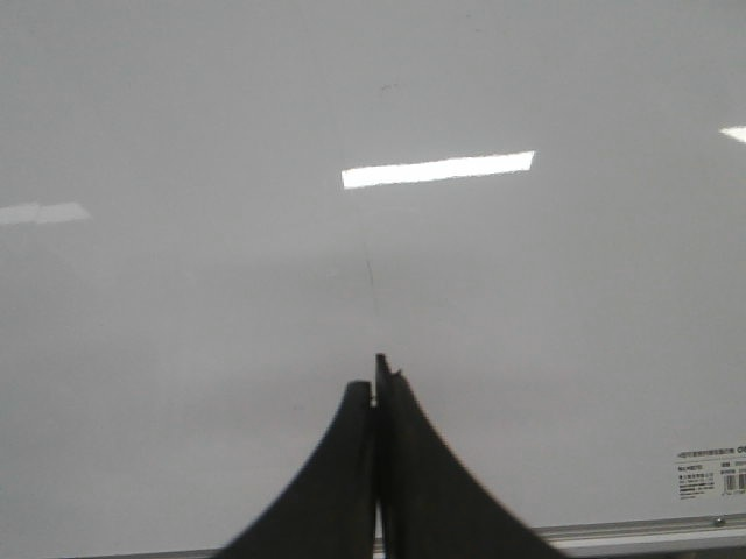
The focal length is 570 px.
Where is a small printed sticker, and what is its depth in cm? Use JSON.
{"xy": [711, 475], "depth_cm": 31.3}
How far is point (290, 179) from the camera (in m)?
0.307
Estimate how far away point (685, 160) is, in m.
0.297
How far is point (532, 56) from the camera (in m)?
0.300
